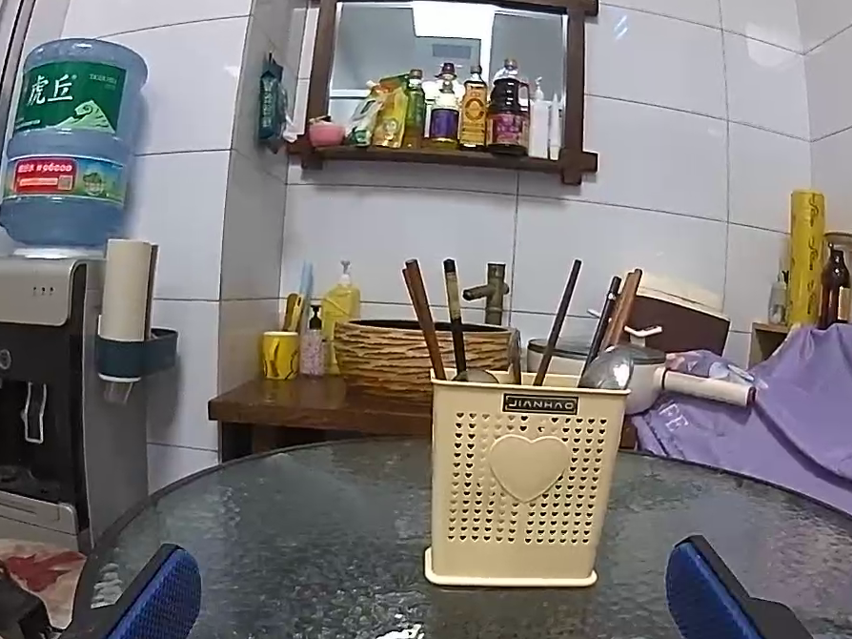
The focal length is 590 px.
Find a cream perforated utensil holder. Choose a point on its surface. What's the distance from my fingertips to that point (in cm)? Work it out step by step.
Where the fingertips would meet: pixel (433, 529), depth: about 13.1 cm
Cream perforated utensil holder: pixel (525, 480), depth: about 41.0 cm
Ahead = object depth - fingertip depth = 41.0 - 13.1 = 27.9 cm
Right of the fingertips: about 6.5 cm
Down from the fingertips: about 3.9 cm
Total distance = sqrt(ahead^2 + right^2 + down^2) = sqrt(27.9^2 + 6.5^2 + 3.9^2) = 28.9 cm
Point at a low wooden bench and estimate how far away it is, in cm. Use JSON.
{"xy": [294, 408], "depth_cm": 103.8}
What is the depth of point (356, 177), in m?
1.43
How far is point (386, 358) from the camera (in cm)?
106.8
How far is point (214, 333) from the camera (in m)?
1.08
